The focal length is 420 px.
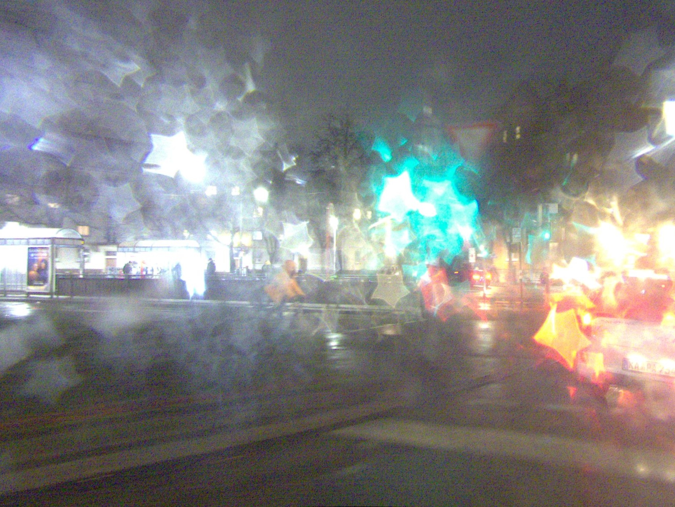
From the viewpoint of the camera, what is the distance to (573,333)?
4564mm

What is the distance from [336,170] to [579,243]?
22.7 metres

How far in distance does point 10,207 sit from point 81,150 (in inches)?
417

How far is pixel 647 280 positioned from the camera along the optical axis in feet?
13.6

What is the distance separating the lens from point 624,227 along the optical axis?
30345mm

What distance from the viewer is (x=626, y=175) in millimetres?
30233

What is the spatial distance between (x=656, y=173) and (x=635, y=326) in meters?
33.4

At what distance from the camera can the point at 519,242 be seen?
19.8 meters

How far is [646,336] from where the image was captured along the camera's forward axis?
3.89 meters

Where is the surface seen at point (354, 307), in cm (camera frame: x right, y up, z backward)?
(55, -166, -1325)

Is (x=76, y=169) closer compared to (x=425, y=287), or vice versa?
(x=425, y=287)

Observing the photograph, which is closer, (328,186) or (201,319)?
(201,319)

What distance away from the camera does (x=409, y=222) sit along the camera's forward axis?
6.62 meters

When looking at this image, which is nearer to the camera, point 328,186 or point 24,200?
point 328,186

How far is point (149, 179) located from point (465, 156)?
58.0 metres

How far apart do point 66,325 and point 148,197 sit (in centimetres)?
5760

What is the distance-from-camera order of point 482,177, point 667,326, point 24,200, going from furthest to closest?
point 24,200
point 482,177
point 667,326

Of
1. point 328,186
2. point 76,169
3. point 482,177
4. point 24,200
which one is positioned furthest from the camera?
point 76,169

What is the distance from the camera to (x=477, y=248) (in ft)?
148

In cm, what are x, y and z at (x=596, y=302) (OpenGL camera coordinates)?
(280, -51, -435)

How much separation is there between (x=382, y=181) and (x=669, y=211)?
68.1ft

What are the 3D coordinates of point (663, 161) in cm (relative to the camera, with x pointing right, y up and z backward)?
(2381, 647, -2910)

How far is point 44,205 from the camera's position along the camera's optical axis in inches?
1886
